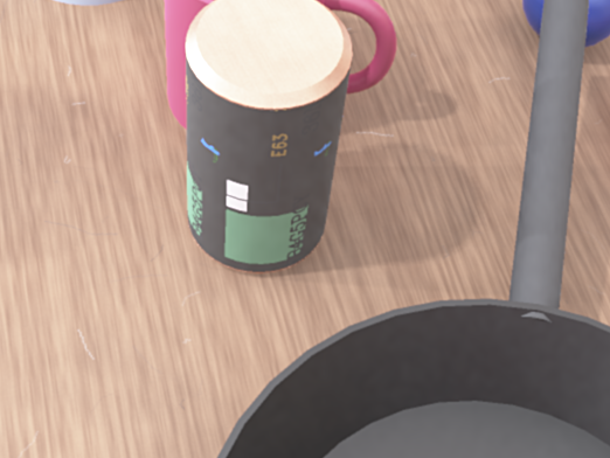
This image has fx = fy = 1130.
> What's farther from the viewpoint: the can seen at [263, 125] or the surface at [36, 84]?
the surface at [36, 84]
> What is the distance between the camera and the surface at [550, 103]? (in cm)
about 52.0 cm
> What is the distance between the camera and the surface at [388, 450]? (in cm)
about 47.7 cm
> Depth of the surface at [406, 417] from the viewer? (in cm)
about 48.6 cm
